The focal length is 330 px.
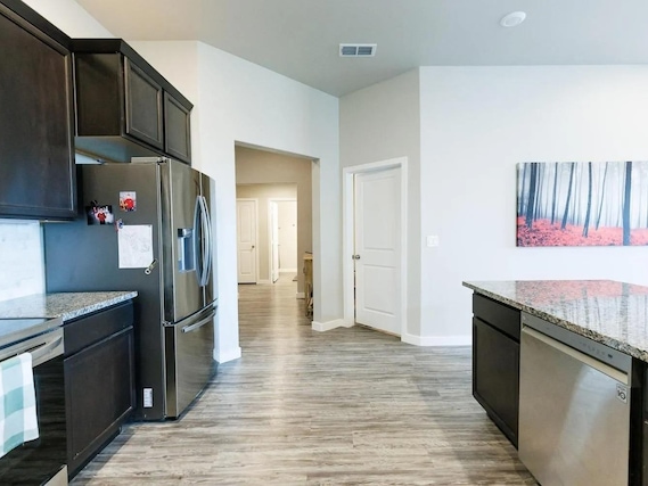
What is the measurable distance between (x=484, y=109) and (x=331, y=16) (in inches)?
79.3

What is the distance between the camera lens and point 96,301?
1924 mm

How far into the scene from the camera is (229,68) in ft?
11.2

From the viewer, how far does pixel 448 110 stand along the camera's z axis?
3.69m

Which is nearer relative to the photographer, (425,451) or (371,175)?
(425,451)

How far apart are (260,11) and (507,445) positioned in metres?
3.63

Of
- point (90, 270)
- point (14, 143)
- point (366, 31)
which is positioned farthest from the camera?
point (366, 31)

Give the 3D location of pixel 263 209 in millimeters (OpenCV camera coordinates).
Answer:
(-1532, -845, 8483)

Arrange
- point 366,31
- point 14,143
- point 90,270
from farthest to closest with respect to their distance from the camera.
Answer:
point 366,31
point 90,270
point 14,143

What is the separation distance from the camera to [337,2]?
260 centimetres

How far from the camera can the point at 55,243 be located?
7.22ft

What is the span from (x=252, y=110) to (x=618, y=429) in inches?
148

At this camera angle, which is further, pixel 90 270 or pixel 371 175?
pixel 371 175

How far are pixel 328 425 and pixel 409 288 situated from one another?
2.04 m

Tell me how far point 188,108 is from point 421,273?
2.96 m

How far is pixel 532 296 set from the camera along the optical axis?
1842 mm

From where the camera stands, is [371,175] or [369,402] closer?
[369,402]

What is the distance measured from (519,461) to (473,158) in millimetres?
2934

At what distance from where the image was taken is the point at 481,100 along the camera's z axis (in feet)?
12.1

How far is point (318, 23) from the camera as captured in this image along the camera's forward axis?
113 inches

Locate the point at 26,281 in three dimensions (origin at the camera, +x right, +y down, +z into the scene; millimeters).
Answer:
(-1839, 241, 2093)

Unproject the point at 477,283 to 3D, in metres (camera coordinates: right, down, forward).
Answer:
(1.09, 0.29, 2.30)

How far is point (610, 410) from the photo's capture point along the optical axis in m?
1.17
